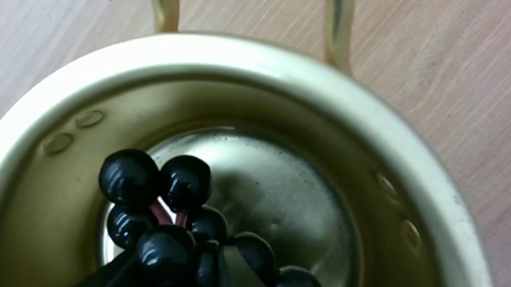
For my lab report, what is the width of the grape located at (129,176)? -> around 2.0 cm
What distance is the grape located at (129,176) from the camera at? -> around 11.6 cm
